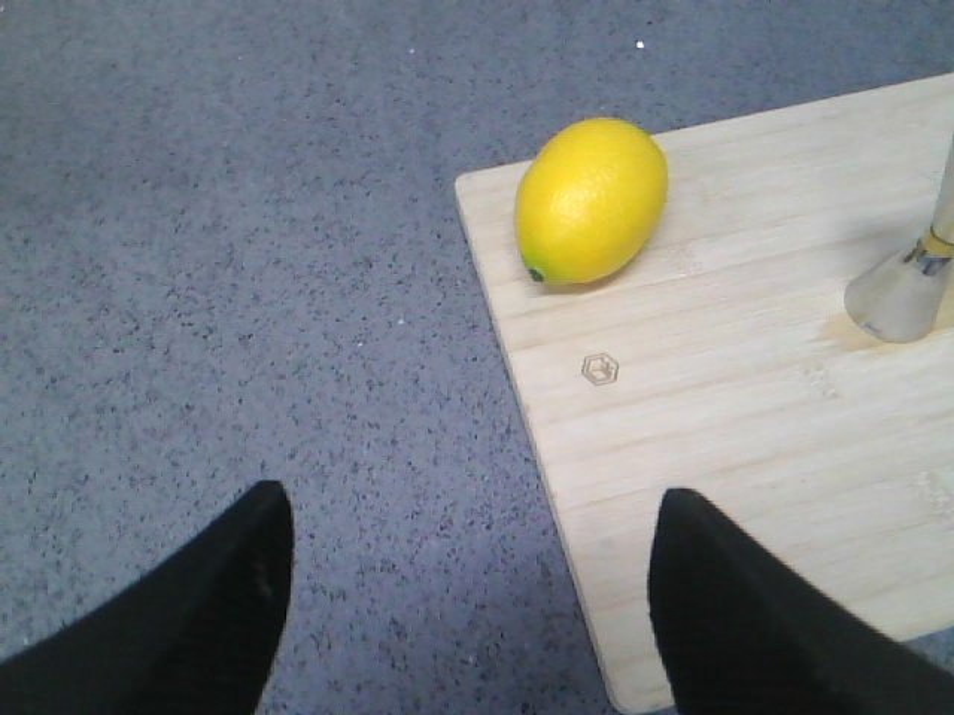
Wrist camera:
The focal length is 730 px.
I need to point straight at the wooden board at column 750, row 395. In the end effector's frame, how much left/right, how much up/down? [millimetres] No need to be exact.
128 millimeters right; 75 millimeters down
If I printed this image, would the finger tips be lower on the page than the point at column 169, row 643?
no
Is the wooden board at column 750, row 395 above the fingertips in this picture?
yes
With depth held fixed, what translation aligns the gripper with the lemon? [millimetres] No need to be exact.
53 millimeters right; 13 millimeters up
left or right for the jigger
right
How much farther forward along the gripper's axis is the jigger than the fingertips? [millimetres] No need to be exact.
approx. 222 millimeters
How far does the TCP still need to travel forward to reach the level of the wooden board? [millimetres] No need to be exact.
approx. 205 millimeters
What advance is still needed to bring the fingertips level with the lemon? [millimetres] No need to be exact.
approx. 226 millimeters
